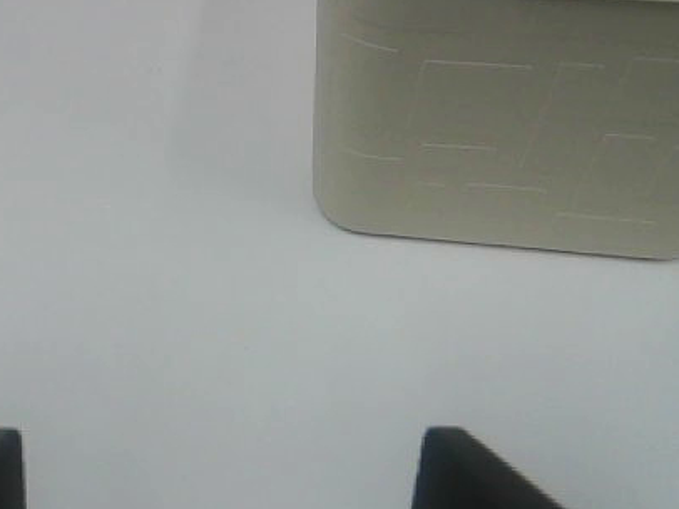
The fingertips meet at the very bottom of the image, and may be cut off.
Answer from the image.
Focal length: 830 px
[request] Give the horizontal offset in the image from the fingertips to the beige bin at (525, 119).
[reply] 150 millimetres to the right
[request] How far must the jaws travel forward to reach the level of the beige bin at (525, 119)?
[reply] 288 millimetres
